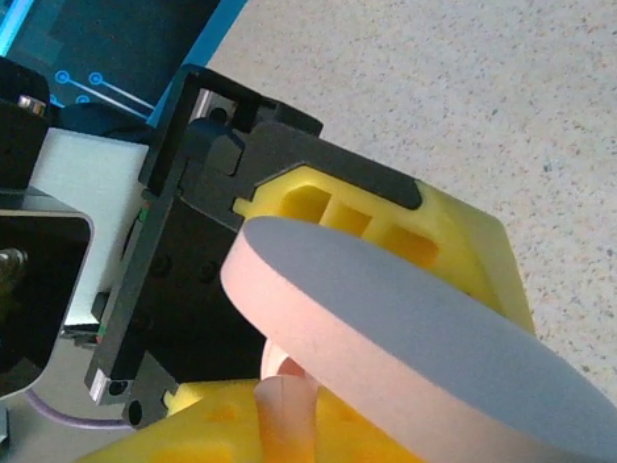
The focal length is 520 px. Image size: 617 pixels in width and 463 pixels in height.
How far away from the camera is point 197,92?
14.7cm

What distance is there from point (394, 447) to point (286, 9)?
0.61 m

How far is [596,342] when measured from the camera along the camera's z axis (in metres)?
0.33

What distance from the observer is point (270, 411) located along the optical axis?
0.271 ft

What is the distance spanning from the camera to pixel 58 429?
677 millimetres

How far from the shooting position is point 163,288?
0.461 ft

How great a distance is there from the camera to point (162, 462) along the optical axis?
0.221 feet

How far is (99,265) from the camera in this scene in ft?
0.50

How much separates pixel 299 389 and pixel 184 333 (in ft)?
0.23

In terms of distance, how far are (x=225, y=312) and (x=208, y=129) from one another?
57mm

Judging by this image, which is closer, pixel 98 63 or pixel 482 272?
pixel 482 272

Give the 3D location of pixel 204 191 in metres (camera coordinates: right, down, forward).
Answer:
(-0.025, -0.010, 0.124)

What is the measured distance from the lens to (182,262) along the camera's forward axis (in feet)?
0.47

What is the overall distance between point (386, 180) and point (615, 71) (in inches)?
13.49

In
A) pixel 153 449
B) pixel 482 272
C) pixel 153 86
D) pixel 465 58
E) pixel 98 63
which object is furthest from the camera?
pixel 153 86

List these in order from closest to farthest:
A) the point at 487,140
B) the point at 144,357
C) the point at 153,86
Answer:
the point at 144,357 → the point at 487,140 → the point at 153,86

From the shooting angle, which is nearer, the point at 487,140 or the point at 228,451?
the point at 228,451

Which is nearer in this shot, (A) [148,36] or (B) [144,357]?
(B) [144,357]

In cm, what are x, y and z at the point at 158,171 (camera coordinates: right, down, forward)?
(-4.4, -1.7, 14.8)

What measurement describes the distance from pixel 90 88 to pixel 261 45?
256mm

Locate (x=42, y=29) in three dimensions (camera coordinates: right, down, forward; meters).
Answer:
(-0.330, -0.251, 0.615)

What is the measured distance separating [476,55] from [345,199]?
1.248ft

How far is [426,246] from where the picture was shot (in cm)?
9.7
